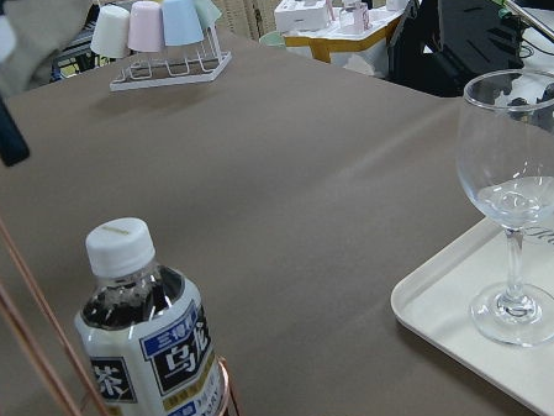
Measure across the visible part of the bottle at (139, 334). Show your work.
True size ≈ 5.7 cm
Edge pixels: (88, 353), (203, 311)
Size in pixels = √((203 - 88)² + (353 - 311)²) = 122 px
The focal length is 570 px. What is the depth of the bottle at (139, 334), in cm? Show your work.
Distance from the camera = focal length × true size / size in pixels = 570 × 5.7 / 122 = 26.6 cm
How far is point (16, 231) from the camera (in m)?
0.73
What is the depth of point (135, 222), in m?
0.28
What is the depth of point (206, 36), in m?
1.19
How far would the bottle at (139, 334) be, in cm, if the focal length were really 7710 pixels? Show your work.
Distance from the camera = focal length × true size / size in pixels = 7710 × 5.7 / 122 = 360.2 cm
